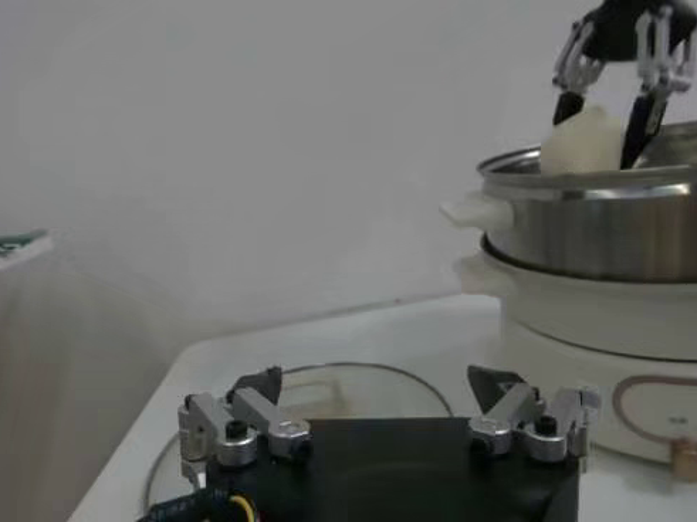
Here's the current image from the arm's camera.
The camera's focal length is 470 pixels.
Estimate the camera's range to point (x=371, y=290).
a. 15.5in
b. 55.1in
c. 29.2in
c
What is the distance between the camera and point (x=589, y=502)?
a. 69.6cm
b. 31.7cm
b
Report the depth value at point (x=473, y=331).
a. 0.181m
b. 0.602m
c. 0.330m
b
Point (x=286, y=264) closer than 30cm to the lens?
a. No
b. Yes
a
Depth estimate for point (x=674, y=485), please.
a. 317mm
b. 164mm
a
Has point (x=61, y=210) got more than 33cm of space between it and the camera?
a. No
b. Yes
b
